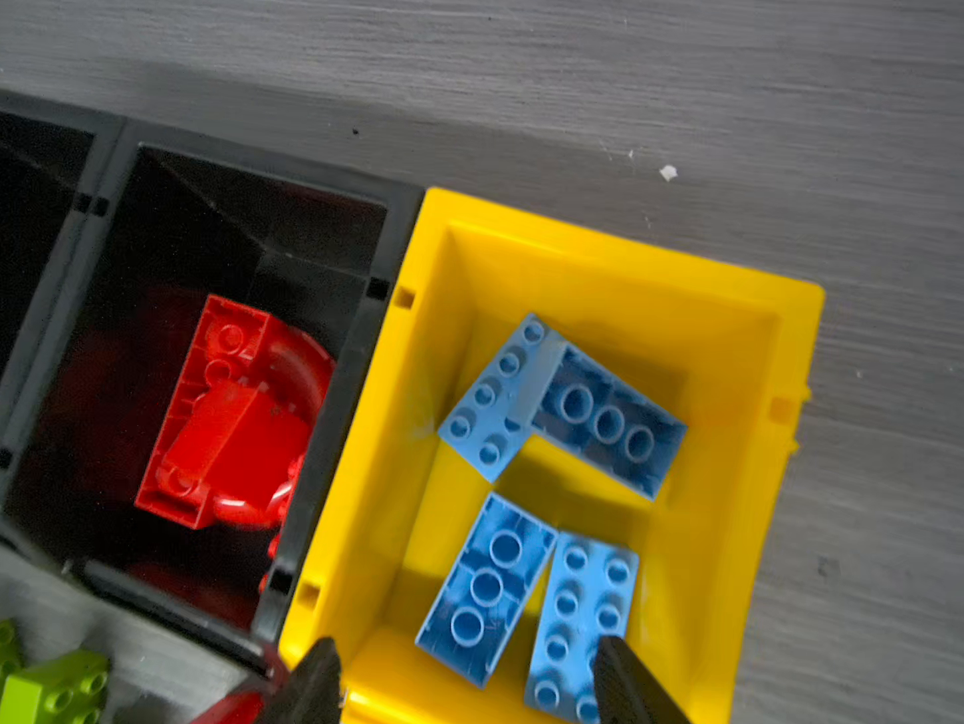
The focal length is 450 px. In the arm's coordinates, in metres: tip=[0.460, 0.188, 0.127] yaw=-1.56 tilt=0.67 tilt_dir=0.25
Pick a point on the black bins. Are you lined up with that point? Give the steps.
Black bins: at (274, 160)
Going straight down, the gripper lands at: (509, 579)
Offset right in the picture ≈ -0.071 m
Offset up in the picture ≈ 0.136 m
Picture right, in the arm's axes = (cos(yaw), sin(yaw)) = (cos(-1.56), sin(-1.56)) = (0.011, -1.000)
Picture up, in the arm's axes = (-sin(yaw), cos(yaw)) = (1.000, 0.011)
Move = offset right × picture right + offset up × picture up = -0.071 × (0.011, -1.000) + 0.136 × (1.000, 0.011) = (0.135, 0.072) m
Goal = tip + move = (0.460, 0.188) + (0.135, 0.072) = (0.595, 0.260) m
Length of the move = √(0.135² + 0.072²) = 0.153 m
Lined up (within 0.02 m)? 0.153 ≥ 0.02, so no
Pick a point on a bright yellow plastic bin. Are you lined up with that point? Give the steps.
Bright yellow plastic bin: at (752, 484)
Going straight down, the gripper lands at: (509, 579)
Offset right in the picture ≈ 0.070 m
Offset up in the picture ≈ 0.033 m
Picture right, in the arm's axes = (cos(yaw), sin(yaw)) = (cos(-1.56), sin(-1.56)) = (0.011, -1.000)
Picture up, in the arm's axes = (-sin(yaw), cos(yaw)) = (1.000, 0.011)
Move = offset right × picture right + offset up × picture up = 0.070 × (0.011, -1.000) + 0.033 × (1.000, 0.011) = (0.034, -0.070) m
Goal = tip + move = (0.460, 0.188) + (0.034, -0.070) = (0.494, 0.118) m
Length of the move = √(0.034² + (-0.070)²) = 0.078 m
Lined up (within 0.02 m)? 0.078 ≥ 0.02, so no
